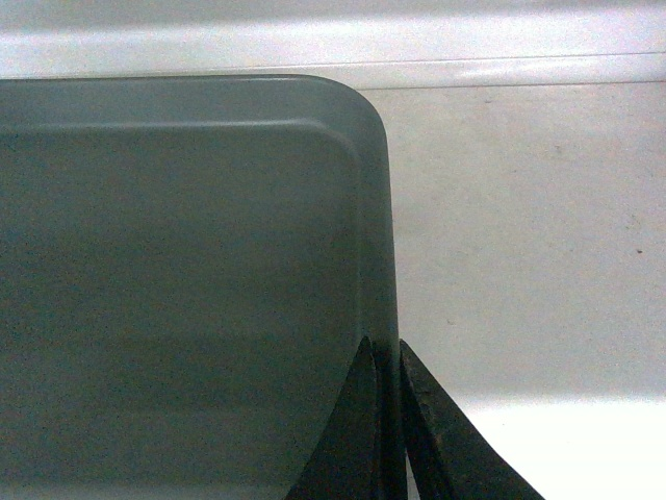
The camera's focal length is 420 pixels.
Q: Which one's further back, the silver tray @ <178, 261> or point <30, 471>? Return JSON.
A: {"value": "silver tray @ <178, 261>"}
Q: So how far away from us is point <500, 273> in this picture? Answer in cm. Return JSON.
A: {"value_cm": 20.7}
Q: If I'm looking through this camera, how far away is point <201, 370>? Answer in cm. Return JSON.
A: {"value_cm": 10.5}
